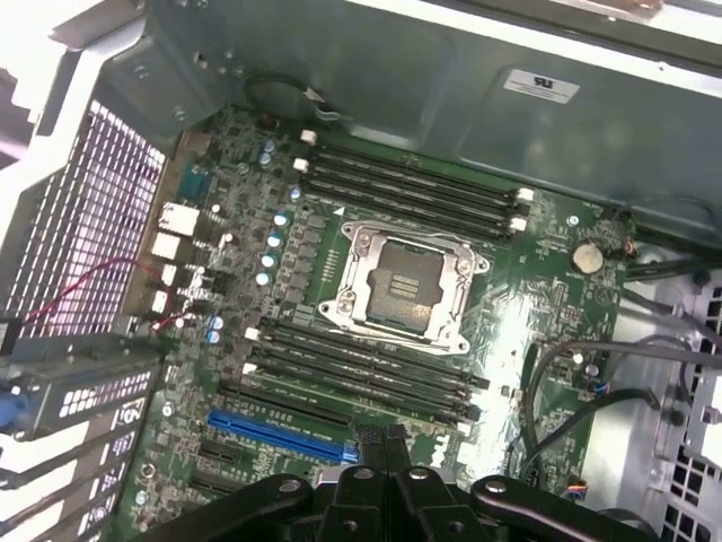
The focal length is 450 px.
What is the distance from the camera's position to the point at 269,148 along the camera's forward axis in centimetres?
30.5

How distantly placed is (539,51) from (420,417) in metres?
0.22

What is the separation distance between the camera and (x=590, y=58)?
0.522 feet

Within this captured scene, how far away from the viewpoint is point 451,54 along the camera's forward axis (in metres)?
0.19

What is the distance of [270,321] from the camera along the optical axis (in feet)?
0.95

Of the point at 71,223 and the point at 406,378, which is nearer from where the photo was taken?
the point at 71,223

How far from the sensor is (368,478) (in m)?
0.10

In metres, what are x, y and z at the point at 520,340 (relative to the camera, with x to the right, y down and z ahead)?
(0.107, 0.043, 0.296)

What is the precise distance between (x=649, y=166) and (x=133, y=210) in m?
0.29

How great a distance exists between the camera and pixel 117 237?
246 mm

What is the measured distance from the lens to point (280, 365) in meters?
0.29

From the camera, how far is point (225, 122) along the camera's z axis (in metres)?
0.32

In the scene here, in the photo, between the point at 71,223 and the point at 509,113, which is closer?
the point at 71,223

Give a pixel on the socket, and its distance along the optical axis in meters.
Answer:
(406, 283), 0.299 meters

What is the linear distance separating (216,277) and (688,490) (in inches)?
13.18

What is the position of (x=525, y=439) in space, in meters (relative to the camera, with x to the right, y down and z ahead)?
(0.108, 0.107, 0.288)

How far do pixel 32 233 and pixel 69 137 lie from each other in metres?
0.04

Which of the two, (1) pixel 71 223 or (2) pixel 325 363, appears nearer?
(1) pixel 71 223
